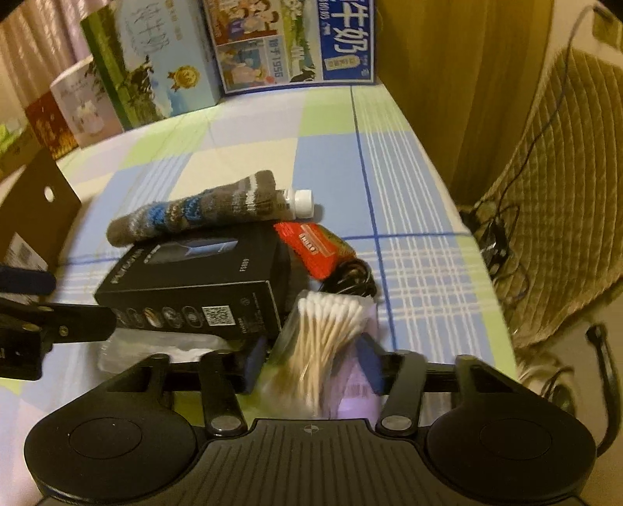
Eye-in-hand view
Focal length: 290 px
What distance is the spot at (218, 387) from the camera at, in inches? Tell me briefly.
From the viewpoint of this photo, the spot at (218, 387) is 3 inches away.

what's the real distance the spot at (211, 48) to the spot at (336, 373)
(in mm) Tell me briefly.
The straight-line distance between the spot at (211, 48) and the spot at (336, 373) is 524 millimetres.

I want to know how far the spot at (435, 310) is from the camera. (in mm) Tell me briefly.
In camera coordinates, the spot at (435, 310) has a depth of 201 millimetres.

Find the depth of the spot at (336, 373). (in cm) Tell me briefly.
The camera is separated from the spot at (336, 373) by 15 centimetres.

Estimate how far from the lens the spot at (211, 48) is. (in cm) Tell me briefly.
From the viewpoint of this photo, the spot at (211, 48) is 37 centimetres away.

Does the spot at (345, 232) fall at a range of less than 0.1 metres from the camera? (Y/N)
N

